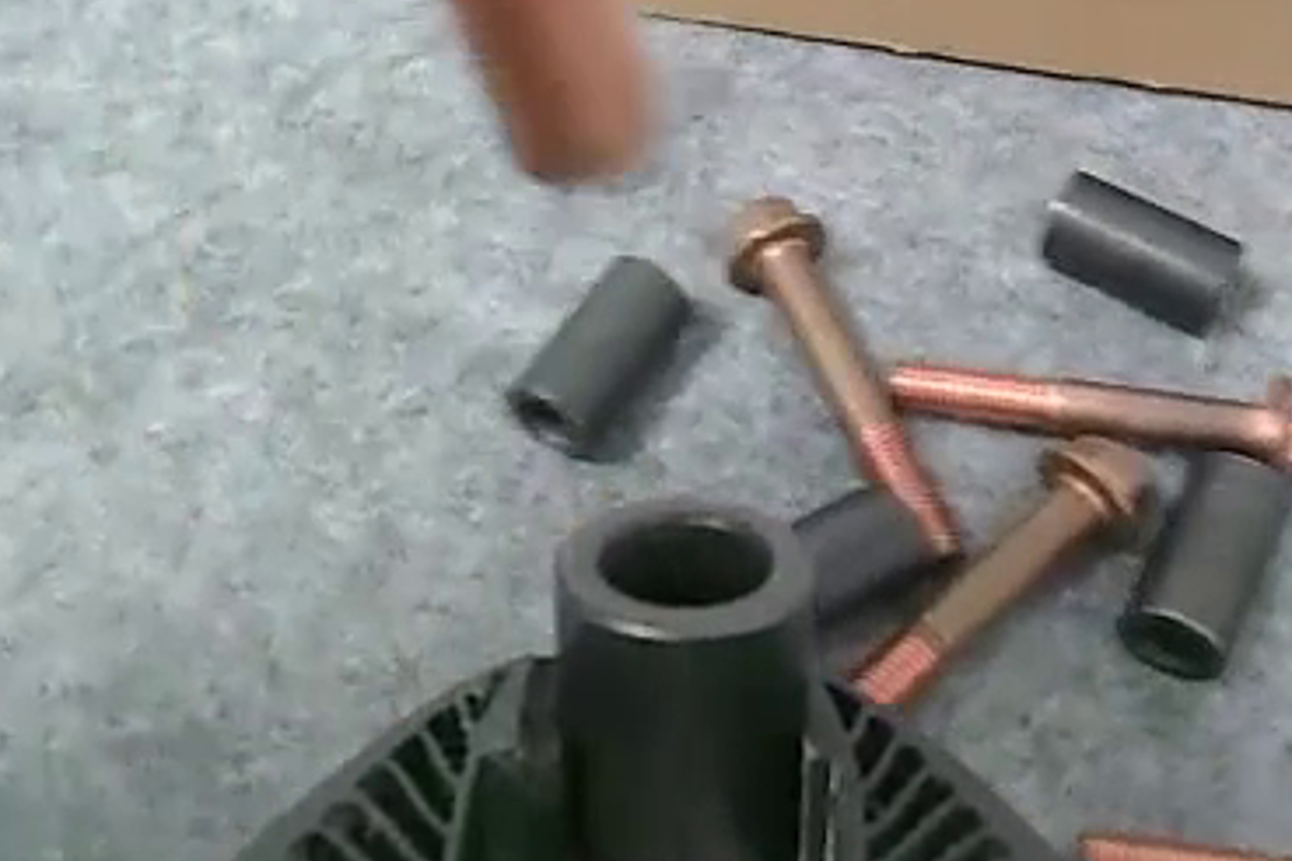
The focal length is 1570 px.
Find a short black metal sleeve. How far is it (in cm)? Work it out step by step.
Location: (1122, 243)
Edges: (1052, 211), (1229, 295)
Size in pixels = sqrt((1229 - 1052)**2 + (295 - 211)**2) = 196 px
Real size ~ 3.5 cm
Depth = focal length * real size / size in pixels = 1570 * 3.5 / 196 = 28.0 cm
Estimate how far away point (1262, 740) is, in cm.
25.2
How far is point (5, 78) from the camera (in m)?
0.321
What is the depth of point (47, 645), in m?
0.255
